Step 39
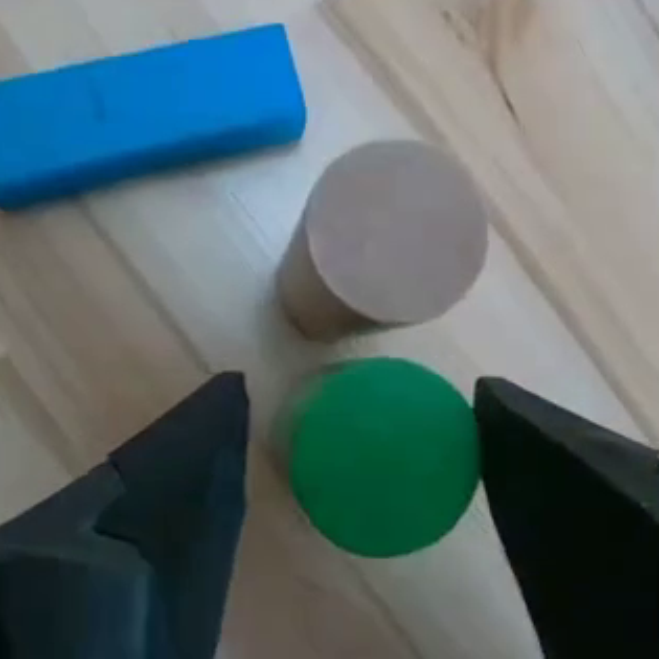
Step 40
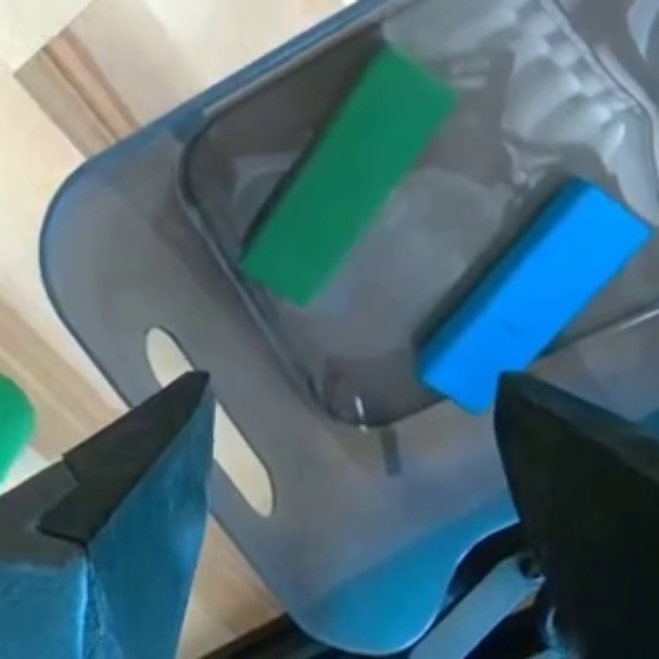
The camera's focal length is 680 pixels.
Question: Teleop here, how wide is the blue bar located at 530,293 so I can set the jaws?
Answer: 28 mm

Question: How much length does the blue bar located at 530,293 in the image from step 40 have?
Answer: 75 mm

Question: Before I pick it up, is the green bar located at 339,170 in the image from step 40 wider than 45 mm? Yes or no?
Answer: no

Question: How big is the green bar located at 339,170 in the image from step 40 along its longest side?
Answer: 77 mm

